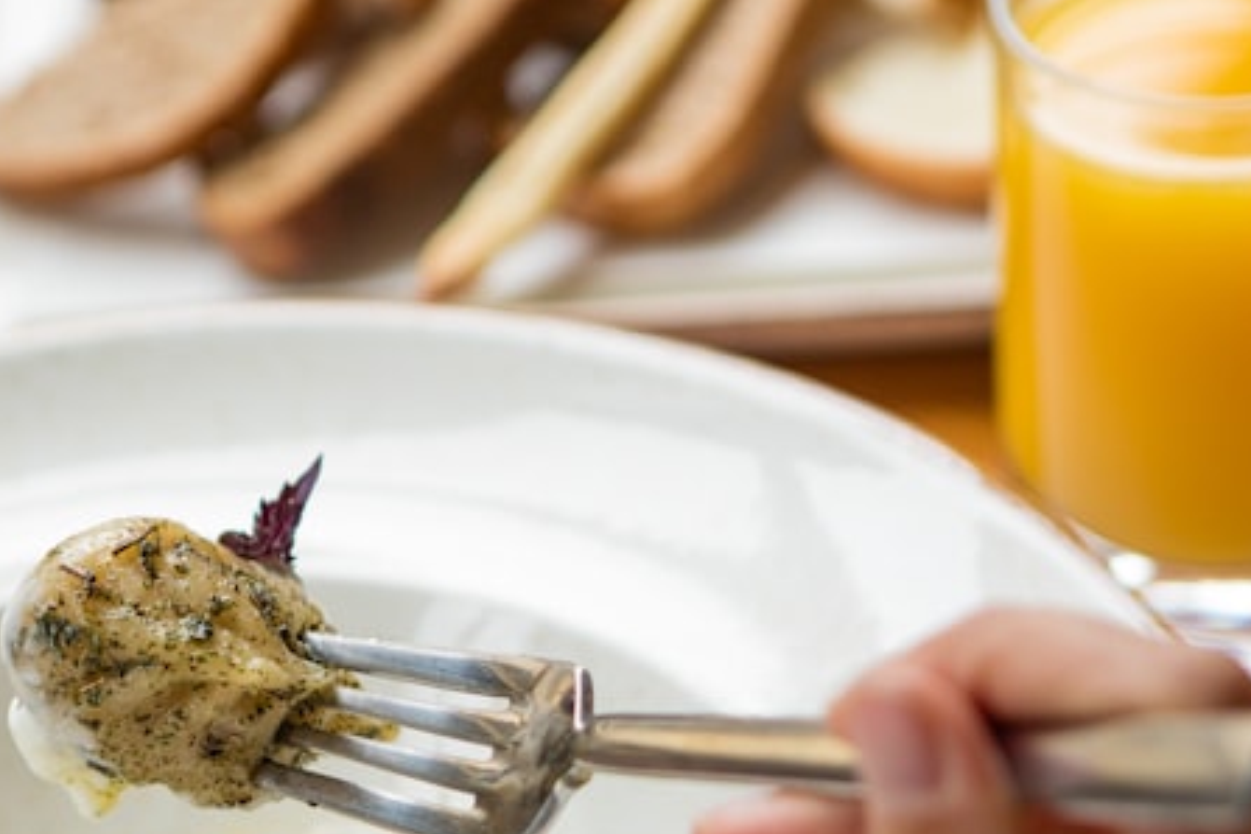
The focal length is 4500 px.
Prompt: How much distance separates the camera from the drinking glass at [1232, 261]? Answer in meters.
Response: 0.759

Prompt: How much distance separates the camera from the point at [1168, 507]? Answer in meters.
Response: 0.787

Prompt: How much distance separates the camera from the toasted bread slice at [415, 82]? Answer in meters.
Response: 0.938

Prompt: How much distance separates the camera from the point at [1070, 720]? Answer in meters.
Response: 0.510

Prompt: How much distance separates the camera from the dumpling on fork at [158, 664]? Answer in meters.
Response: 0.666

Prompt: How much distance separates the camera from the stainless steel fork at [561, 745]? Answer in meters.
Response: 0.622

